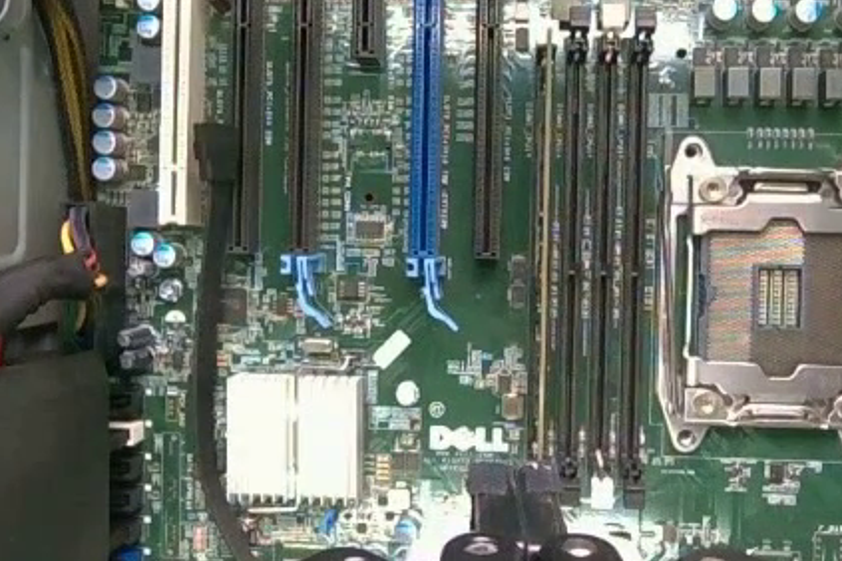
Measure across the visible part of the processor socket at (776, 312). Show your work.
True size ~ 8.3 cm
Edge pixels: (774, 426), (780, 170)
Size in the image = sqrt((780 - 774)**2 + (426 - 170)**2) = 256 px
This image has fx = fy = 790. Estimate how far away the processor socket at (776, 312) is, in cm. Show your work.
Depth = focal length * true size / size in the image = 790 * 8.3 / 256 = 25.6 cm
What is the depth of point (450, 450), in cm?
26.4
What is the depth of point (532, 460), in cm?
25.9
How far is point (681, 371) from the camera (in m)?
0.26
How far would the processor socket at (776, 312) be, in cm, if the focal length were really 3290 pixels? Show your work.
Depth = focal length * true size / size in the image = 3290 * 8.3 / 256 = 106.7 cm
